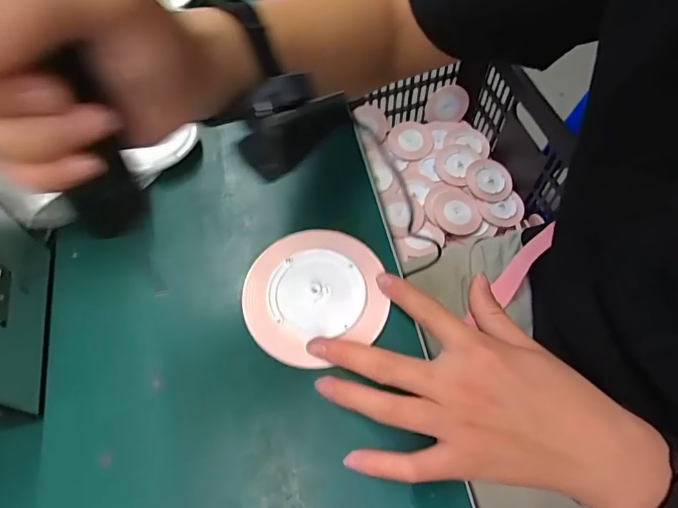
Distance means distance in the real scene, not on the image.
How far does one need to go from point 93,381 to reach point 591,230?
0.37 m

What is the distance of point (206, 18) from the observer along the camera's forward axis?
22.1 cm

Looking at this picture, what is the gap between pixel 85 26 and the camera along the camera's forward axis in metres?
0.14

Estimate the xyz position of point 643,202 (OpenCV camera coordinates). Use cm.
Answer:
(21.6, -3.7, 33.5)

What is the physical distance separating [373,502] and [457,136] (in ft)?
3.00

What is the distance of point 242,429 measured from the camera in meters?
0.30

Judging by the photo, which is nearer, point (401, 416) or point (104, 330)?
point (401, 416)

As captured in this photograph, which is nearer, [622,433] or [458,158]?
[622,433]

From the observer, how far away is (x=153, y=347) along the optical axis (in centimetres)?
32.4

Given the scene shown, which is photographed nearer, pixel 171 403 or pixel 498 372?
pixel 498 372

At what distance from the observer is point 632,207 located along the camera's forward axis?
340 mm

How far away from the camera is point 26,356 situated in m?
0.30

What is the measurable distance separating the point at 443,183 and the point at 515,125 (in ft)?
0.60

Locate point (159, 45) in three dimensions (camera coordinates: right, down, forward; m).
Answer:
(-0.061, -0.072, 0.162)

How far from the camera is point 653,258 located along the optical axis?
332 millimetres

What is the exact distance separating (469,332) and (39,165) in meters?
0.23

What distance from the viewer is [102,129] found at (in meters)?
0.17

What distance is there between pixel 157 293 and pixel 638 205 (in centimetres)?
34.8

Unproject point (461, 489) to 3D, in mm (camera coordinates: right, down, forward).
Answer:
(74, 142, 284)

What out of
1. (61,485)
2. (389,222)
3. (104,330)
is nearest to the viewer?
(61,485)

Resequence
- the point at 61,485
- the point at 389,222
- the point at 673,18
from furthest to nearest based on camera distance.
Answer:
1. the point at 389,222
2. the point at 61,485
3. the point at 673,18

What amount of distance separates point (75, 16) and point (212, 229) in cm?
23.3

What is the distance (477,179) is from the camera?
3.301 ft
